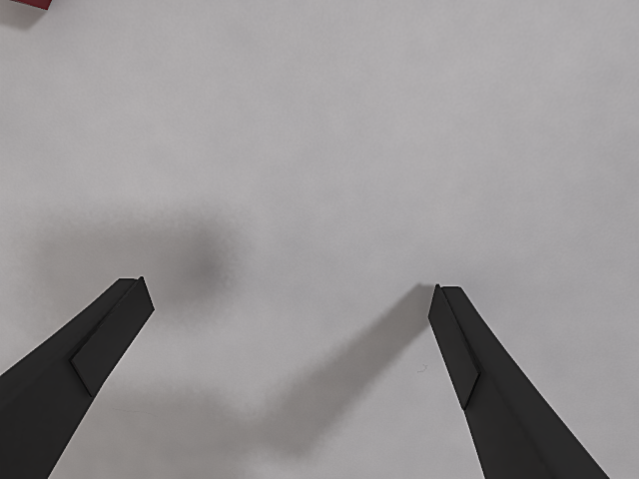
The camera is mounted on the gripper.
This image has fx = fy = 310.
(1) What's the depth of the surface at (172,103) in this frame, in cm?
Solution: The camera is 8.9 cm from the surface at (172,103).
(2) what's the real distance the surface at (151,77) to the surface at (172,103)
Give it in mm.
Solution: About 8 mm apart.
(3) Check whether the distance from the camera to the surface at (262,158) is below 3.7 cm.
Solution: Nope
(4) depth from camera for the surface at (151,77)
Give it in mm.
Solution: Maybe 87 mm.
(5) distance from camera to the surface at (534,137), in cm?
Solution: It's roughly 8.1 cm from the lens.
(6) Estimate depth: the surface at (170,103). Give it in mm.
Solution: 89 mm.
